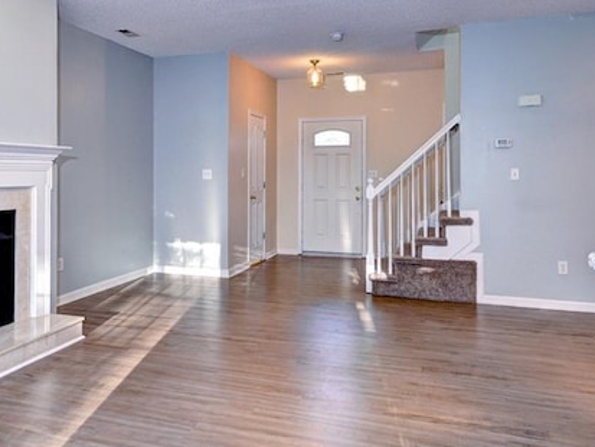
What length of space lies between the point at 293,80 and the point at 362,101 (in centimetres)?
106

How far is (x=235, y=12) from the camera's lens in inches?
168

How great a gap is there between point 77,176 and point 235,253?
2.16m

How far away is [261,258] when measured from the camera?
719 cm

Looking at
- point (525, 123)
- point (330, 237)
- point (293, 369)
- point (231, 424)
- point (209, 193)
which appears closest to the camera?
point (231, 424)

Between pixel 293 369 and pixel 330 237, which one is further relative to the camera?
pixel 330 237

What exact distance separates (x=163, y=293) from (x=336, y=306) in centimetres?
167

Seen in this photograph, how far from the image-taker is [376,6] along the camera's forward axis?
4247 millimetres

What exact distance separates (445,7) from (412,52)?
1.67 metres

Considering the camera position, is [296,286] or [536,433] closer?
[536,433]

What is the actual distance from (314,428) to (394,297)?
111 inches

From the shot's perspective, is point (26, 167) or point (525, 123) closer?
point (26, 167)

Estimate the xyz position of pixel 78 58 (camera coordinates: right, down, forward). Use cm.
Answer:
(-201, -151, 460)

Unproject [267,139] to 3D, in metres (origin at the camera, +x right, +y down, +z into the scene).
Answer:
(-0.43, -1.19, 7.35)

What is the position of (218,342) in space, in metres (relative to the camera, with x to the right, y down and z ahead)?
(-0.55, 0.82, 3.63)

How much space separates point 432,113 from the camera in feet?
23.8

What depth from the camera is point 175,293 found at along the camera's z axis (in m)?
5.07

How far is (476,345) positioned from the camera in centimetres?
373

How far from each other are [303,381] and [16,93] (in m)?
2.61

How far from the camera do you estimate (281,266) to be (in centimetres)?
685

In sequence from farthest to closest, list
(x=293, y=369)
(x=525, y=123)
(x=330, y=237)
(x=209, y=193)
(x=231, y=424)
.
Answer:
(x=330, y=237) > (x=209, y=193) > (x=525, y=123) > (x=293, y=369) > (x=231, y=424)

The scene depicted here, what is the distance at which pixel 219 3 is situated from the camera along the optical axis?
4045mm

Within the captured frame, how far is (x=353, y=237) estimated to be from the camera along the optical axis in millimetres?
7736
